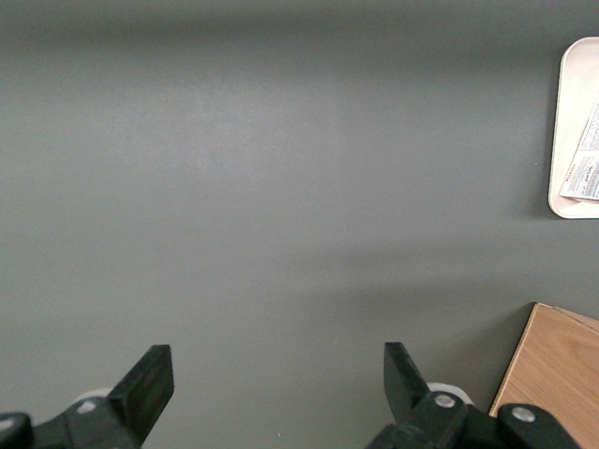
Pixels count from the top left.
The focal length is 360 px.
(1) Could you check if the spot at <567, 90> is closer to the camera than 0.4 meters? Return a boolean.
Solution: false
(2) What's the distance between the spot at <196, 271> and the spot at <410, 201>, in metres?
Solution: Close to 0.360 meters.
(3) Looking at this photo, what's the depth of the spot at <410, 201>, in metres?
Solution: It's roughly 0.568 meters from the lens.
(4) i need the depth for the spot at <196, 271>
[metres]
Solution: Depth: 0.587 meters.
(5) The spot at <24, 232> is how far from the spot at <136, 323>, in metres?
Solution: That's roughly 0.226 meters.
